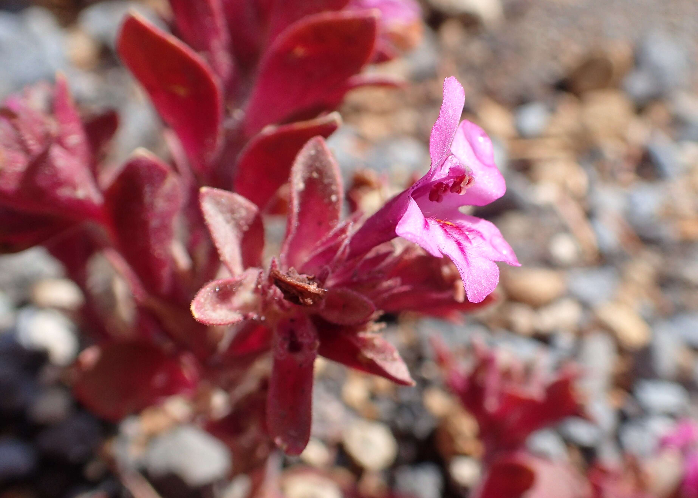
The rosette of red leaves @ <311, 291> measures 0.5 inches across.
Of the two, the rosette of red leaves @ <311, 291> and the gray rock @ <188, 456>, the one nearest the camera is the rosette of red leaves.
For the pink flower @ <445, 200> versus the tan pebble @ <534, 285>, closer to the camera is the pink flower.
